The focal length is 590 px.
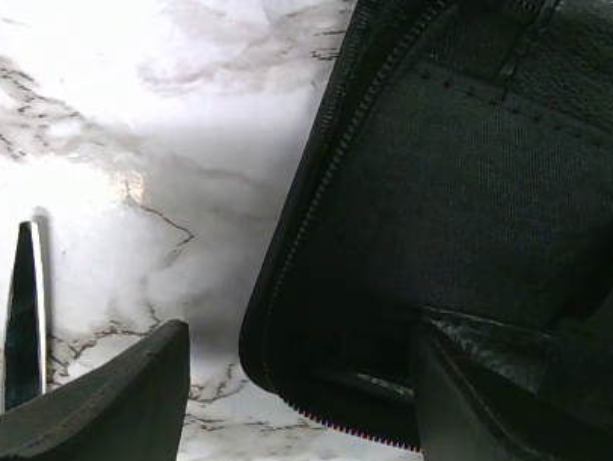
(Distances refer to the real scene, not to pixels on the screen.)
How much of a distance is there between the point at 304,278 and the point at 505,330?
0.181 feet

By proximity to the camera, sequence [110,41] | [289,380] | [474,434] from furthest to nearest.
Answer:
1. [289,380]
2. [110,41]
3. [474,434]

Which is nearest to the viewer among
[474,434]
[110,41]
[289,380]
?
[474,434]

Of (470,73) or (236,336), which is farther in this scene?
(236,336)

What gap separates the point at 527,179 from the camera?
13.9 centimetres

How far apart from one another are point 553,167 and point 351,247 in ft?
0.17

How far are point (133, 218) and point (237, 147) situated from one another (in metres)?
0.03

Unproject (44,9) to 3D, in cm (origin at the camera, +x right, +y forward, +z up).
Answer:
(-5.3, 12.3, 4.4)

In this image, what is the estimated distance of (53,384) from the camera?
159mm

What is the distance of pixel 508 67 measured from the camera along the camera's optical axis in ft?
0.42

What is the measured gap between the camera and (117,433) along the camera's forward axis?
0.10m

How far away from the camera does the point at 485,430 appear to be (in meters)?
0.08

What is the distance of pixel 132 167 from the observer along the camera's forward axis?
0.448 ft

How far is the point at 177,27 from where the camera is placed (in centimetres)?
12.5

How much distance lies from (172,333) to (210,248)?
0.88 inches

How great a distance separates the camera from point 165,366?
0.407ft

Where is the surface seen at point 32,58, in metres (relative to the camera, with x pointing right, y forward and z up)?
(-0.057, 0.126, 0.036)

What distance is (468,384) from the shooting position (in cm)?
9.7

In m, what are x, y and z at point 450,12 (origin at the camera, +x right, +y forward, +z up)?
(0.030, 0.122, 0.044)

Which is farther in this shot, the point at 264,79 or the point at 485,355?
the point at 485,355

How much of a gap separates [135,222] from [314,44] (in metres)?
0.06

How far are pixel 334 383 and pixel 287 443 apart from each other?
0.03 meters

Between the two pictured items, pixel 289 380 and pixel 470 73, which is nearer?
pixel 470 73
